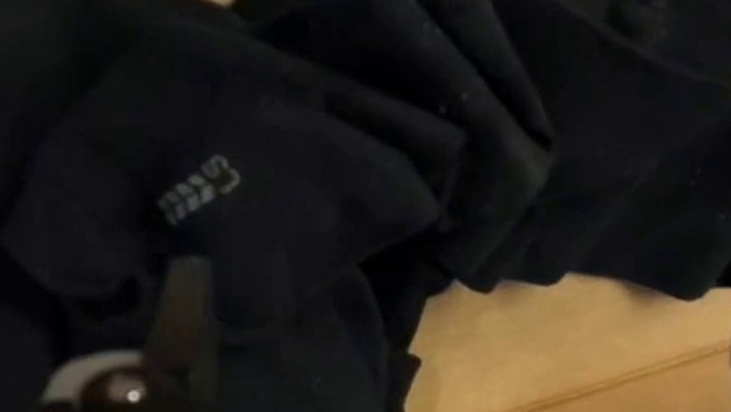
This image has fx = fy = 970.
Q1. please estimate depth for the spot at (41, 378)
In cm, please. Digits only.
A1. 27.0

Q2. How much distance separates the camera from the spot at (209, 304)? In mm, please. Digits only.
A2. 140

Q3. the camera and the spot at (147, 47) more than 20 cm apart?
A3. yes

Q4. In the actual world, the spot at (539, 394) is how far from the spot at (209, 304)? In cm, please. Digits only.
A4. 25.7

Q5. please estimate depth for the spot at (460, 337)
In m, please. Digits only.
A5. 0.355

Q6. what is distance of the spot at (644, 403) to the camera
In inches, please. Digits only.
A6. 14.5

